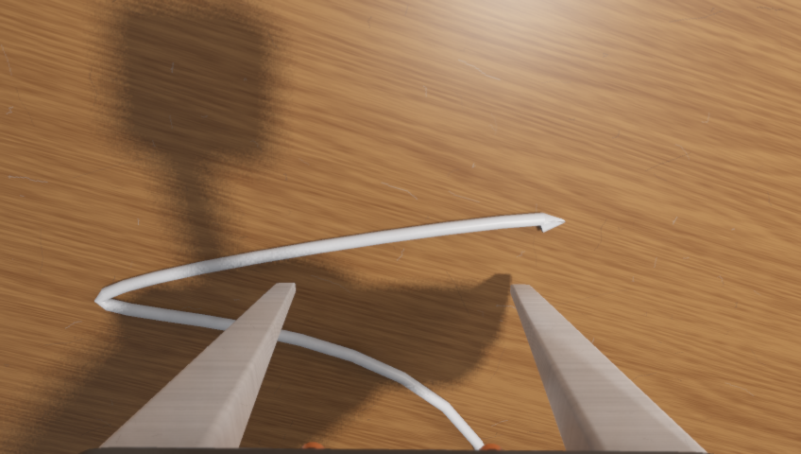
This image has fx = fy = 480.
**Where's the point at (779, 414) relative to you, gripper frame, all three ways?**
Right by 176mm, down by 77mm, forward by 18mm.

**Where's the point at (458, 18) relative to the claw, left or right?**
Right.

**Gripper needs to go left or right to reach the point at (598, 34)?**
Right.

